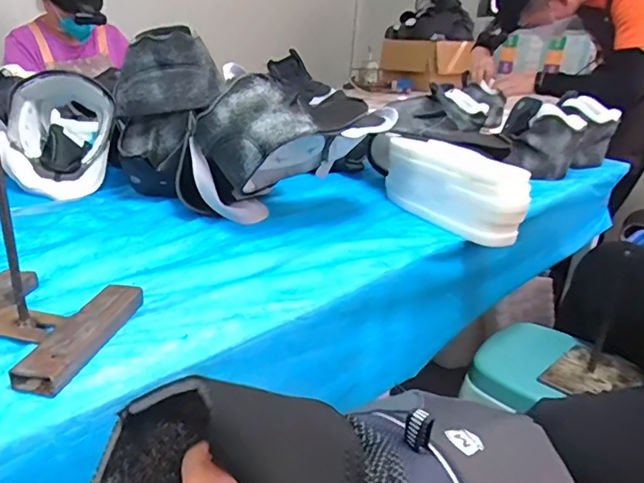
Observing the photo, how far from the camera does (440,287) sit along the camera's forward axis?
79.7 centimetres

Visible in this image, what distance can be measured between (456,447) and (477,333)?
145.6cm

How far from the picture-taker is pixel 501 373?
39.72 inches

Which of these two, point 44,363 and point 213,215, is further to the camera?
point 213,215

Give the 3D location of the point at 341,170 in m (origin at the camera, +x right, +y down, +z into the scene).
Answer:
(0.038, -0.143, 1.069)

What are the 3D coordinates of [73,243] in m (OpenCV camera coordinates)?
(-0.339, 0.003, 0.696)

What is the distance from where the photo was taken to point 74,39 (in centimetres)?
171.3

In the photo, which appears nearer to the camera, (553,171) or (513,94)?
(553,171)

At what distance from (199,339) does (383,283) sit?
0.25 metres

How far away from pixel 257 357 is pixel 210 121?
35.4cm

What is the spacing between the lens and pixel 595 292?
3.452 ft

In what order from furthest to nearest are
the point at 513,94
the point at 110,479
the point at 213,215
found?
1. the point at 513,94
2. the point at 213,215
3. the point at 110,479

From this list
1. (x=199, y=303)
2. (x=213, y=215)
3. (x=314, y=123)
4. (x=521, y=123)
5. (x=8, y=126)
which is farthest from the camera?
(x=521, y=123)

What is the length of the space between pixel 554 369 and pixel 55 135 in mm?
1042

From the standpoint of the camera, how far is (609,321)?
1056mm

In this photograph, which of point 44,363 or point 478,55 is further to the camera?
point 478,55

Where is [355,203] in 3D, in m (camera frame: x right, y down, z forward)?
(0.057, -0.066, 0.937)

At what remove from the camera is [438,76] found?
2.75 metres

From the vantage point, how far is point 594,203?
126.3 cm

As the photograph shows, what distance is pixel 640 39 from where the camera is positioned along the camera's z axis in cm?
154.8

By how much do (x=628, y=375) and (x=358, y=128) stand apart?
2.268 ft

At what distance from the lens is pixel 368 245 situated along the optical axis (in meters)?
0.75

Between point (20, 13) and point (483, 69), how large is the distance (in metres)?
1.52
